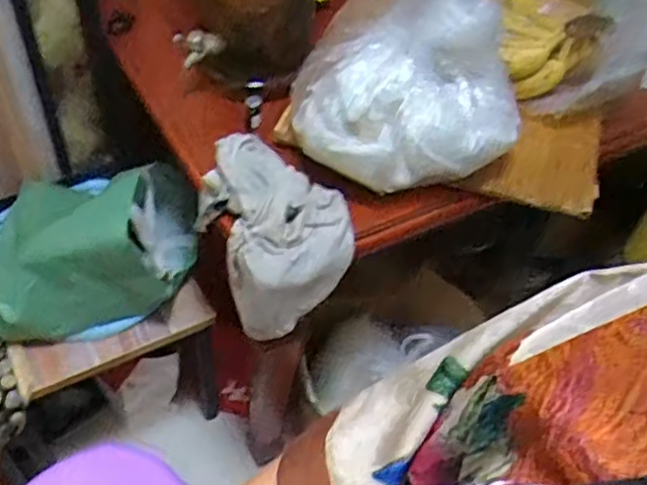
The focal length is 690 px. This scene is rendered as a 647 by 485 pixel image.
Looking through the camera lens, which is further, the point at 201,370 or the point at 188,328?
the point at 201,370

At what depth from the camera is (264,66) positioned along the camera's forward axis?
3.534 feet

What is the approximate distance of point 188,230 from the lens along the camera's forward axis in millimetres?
1266

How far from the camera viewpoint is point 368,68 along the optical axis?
2.821ft

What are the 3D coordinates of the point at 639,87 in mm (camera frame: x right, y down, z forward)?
(465, -226, 1121)

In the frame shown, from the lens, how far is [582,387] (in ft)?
0.858

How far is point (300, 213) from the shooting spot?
892mm

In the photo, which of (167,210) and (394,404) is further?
(167,210)

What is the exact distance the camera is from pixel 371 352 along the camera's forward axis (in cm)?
124.3

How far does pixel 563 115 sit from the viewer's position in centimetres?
106.8

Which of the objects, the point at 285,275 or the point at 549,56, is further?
the point at 549,56

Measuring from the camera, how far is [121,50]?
1.139 meters

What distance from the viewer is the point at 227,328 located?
140.9 cm

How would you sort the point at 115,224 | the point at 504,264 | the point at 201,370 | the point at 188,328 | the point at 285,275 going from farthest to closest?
1. the point at 504,264
2. the point at 201,370
3. the point at 188,328
4. the point at 115,224
5. the point at 285,275

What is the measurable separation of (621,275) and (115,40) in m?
0.994

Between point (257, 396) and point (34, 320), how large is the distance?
1.923 feet

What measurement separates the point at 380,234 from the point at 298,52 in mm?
309

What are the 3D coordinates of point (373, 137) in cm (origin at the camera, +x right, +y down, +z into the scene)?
(6.0, -12.8, 88.6)

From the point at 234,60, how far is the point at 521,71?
417mm

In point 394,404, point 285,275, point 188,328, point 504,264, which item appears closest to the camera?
point 394,404

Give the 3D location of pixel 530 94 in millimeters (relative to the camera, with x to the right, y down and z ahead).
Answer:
(292, -208, 1056)

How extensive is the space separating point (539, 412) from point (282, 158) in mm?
700

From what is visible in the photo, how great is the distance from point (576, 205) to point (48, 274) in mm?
735
